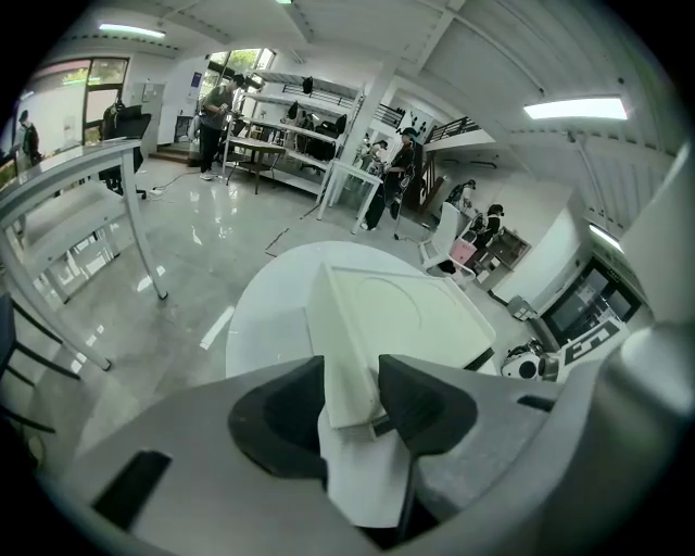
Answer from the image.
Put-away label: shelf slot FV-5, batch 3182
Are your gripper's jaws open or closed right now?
My gripper is partly open, with a gap between its two dark fingertips.

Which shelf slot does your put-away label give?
The label gives shelf slot FV-5.

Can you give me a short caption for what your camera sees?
A fisheye view of a bright workshop with several people, tables and shelves, seen from above a round white surface.

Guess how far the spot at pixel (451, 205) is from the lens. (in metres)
1.13 meters

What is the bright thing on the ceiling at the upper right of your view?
A fluorescent light

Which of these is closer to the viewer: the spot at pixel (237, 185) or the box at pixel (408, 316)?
The box at pixel (408, 316)

